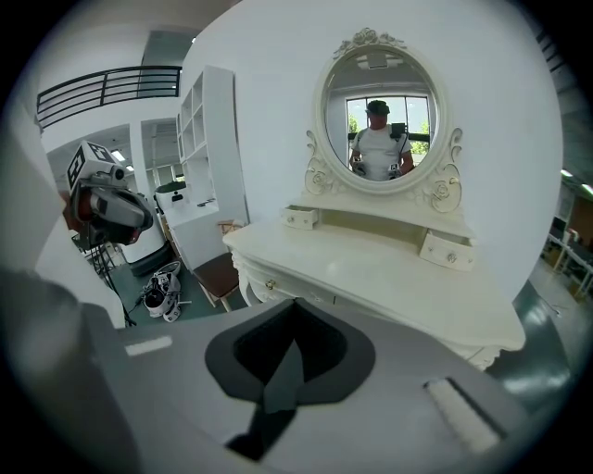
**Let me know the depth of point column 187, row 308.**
About 1.071 metres.

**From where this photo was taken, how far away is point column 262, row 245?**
Looks like 0.473 metres.

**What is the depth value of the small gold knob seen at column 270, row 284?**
Depth: 0.435 metres.

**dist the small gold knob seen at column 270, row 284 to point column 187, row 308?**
Approximately 1.292 metres.

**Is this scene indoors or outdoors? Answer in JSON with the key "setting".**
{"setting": "indoors"}

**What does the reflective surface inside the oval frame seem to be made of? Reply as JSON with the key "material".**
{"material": "glass"}

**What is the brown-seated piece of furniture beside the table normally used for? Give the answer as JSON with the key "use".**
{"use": "sitting on"}

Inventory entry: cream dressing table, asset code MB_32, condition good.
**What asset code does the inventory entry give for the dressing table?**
MB_32

